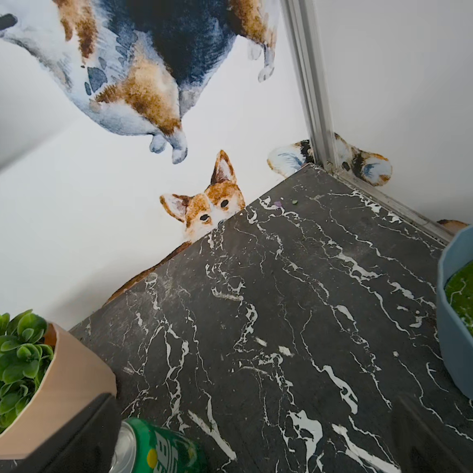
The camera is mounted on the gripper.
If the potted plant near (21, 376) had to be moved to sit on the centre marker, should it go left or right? right
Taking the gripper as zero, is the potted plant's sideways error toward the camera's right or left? left
